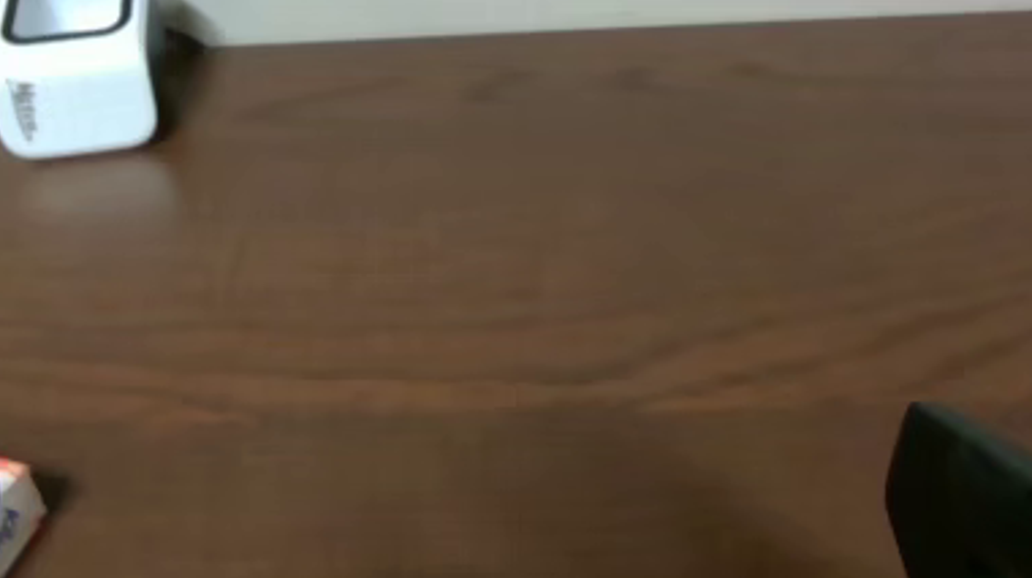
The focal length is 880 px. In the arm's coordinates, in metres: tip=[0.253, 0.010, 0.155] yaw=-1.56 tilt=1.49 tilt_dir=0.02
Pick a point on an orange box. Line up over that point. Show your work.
Orange box: pixel (14, 508)
Where the gripper would land: below the image
Gap right in the image: about -0.044 m
Gap up in the image: about -0.004 m
Image right, in the arm's axes = (cos(yaw), sin(yaw)) = (cos(-1.56), sin(-1.56)) = (0.011, -1.000)
Image up, in the arm's axes = (-sin(yaw), cos(yaw)) = (1.000, 0.011)
Move = gap right * image right + gap up * image up = -0.044 * (0.011, -1.000) + (-0.004) * (1.000, 0.011) = (-0.004, 0.044) m
Goal = tip + move = (0.253, 0.010) + (-0.004, 0.044) = (0.249, 0.054) m
Length of the move = sqrt((-0.004)^2 + 0.044^2) = 0.044 m
Already lined up (within 0.02 m)? 0.044 >= 0.02, so no
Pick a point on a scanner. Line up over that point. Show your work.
Scanner: pixel (77, 52)
Where the gripper would land: below the image
Gap right in the image: about -0.202 m
Gap up in the image: about 0.370 m
Image right, in the arm's axes = (cos(yaw), sin(yaw)) = (cos(-1.56), sin(-1.56)) = (0.011, -1.000)
Image up, in the arm's axes = (-sin(yaw), cos(yaw)) = (1.000, 0.011)
Move = gap right * image right + gap up * image up = -0.202 * (0.011, -1.000) + 0.370 * (1.000, 0.011) = (0.368, 0.206) m
Goal = tip + move = (0.253, 0.010) + (0.368, 0.206) = (0.621, 0.216) m
Length of the move = sqrt(0.368^2 + 0.206^2) = 0.422 m
Already lined up (within 0.02 m)? 0.422 >= 0.02, so no
